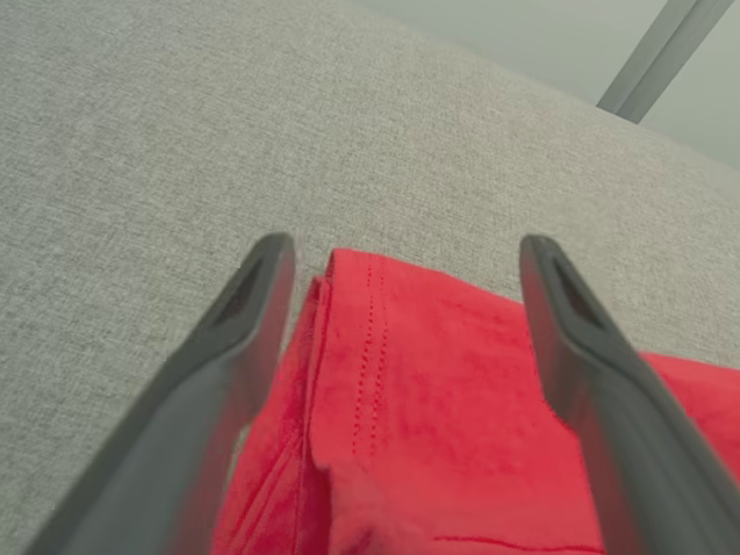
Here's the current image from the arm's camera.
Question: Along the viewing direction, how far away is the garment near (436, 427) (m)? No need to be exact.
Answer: 0.18 meters

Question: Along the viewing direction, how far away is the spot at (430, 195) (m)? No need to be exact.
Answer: 0.25 meters

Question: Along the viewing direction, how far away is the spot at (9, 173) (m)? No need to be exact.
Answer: 0.18 meters

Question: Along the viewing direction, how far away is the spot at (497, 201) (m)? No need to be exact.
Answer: 0.27 meters

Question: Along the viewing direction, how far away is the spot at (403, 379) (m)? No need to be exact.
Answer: 0.19 meters

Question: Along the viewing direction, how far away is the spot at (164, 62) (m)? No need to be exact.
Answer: 0.25 meters

